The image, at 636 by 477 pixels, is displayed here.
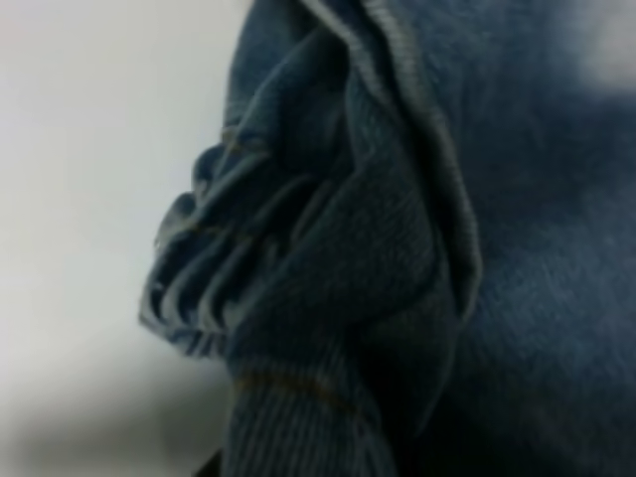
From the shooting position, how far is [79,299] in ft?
0.512

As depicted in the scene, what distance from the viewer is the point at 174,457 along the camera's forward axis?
16.2 centimetres

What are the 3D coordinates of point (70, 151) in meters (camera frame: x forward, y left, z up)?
(0.156, 0.065, 0.023)

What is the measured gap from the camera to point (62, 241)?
15.5 centimetres

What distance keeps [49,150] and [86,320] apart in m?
0.044

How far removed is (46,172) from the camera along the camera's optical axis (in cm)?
15.4

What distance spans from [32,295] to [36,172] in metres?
0.031

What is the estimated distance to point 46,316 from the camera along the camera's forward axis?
15.3cm

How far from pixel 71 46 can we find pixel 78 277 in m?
0.060

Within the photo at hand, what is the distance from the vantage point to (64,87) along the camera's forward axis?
15.6 centimetres

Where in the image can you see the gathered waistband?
[397, 248]

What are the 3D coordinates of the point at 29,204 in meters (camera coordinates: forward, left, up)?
(0.153, 0.073, 0.009)

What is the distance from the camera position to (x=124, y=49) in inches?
6.38

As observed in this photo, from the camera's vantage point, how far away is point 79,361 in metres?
0.155
